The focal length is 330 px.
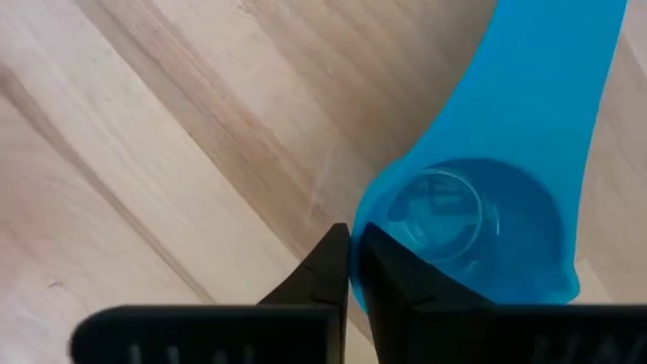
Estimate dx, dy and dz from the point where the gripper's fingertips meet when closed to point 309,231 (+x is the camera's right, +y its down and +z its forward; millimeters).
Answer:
(-17, -1, 22)

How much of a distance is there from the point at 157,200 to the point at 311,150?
2.62 inches

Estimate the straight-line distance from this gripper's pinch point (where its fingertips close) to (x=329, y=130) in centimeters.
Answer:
4.2

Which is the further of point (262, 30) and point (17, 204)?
point (17, 204)

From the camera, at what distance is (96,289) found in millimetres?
144

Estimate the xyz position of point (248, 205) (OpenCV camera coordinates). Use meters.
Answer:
(-0.031, 0.008, 0.130)

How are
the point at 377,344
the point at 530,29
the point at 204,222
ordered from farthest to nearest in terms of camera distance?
the point at 204,222 > the point at 530,29 > the point at 377,344

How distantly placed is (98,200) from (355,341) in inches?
4.87

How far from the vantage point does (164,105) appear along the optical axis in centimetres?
12.2

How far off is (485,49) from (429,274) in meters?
0.086

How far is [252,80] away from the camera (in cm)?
11.8

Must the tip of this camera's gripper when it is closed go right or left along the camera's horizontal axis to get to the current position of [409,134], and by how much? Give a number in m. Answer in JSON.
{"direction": "right", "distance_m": 0.021}

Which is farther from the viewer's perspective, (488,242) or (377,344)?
(488,242)

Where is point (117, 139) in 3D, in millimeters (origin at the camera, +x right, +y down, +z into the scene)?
(-81, -18, 126)

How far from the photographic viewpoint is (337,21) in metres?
0.112

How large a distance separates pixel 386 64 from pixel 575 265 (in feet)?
0.362

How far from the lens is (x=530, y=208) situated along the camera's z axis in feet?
0.407

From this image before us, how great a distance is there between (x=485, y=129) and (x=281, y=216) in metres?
0.084

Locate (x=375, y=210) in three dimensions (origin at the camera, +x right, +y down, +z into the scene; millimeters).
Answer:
(18, 9, 121)

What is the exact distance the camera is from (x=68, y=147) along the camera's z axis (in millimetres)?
128

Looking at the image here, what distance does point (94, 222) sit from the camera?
0.136m

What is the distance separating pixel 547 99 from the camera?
0.116 m

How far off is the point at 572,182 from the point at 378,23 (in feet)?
0.305

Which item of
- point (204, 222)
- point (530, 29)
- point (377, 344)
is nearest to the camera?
point (377, 344)

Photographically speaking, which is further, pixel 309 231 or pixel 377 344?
pixel 309 231

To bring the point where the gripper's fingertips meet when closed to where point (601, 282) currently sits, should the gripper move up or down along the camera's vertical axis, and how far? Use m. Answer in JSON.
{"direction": "down", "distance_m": 0.021}

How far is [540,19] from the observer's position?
110 millimetres
